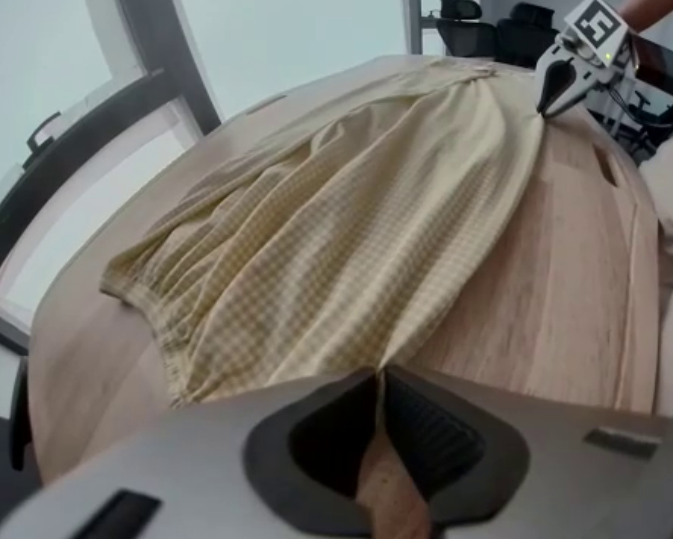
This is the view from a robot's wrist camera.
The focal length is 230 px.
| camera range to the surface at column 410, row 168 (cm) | 19.5 |
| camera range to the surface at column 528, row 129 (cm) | 20.7 |
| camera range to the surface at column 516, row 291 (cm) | 11.4 |
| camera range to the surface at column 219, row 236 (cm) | 19.8 |
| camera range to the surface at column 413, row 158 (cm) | 20.4 |
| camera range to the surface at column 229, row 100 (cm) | 70.5 |
